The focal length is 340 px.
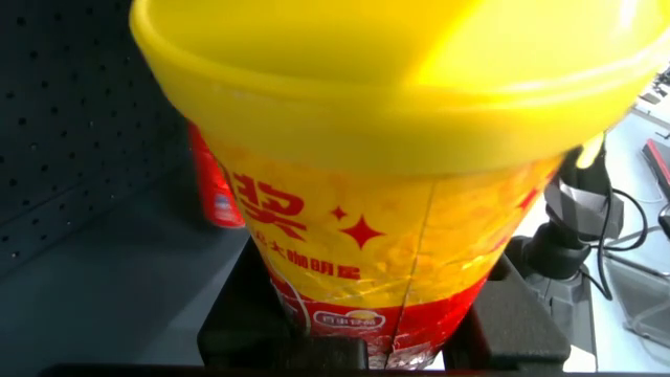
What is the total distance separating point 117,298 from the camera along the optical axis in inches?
12.08

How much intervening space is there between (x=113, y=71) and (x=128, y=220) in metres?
0.151

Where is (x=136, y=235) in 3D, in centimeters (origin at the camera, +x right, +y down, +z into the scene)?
(-20.5, 4.4, 35.5)

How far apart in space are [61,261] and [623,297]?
38.57 inches

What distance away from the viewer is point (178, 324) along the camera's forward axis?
12.11 inches

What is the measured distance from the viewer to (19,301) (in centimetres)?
28.2

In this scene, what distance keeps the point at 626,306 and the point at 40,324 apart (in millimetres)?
973

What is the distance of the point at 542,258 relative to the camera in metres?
0.417

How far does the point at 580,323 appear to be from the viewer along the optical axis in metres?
0.390

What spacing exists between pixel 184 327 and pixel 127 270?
0.081 metres

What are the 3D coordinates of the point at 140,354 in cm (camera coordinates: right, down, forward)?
(-16.0, 13.3, 28.2)

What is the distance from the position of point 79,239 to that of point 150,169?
10.5 centimetres

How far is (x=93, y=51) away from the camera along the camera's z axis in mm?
277

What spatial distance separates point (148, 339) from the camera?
0.955 feet

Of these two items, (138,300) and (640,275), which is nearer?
(138,300)

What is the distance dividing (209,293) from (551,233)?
388 millimetres

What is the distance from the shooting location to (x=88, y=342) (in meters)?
0.277

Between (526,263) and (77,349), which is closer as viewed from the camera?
(77,349)

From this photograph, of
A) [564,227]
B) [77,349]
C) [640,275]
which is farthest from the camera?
[640,275]

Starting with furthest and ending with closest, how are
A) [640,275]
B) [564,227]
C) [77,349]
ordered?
1. [640,275]
2. [564,227]
3. [77,349]

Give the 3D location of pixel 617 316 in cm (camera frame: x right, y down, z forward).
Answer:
(59.2, 26.1, 71.8)

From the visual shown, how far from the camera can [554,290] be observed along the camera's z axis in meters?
0.420

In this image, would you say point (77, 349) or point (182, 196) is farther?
point (182, 196)
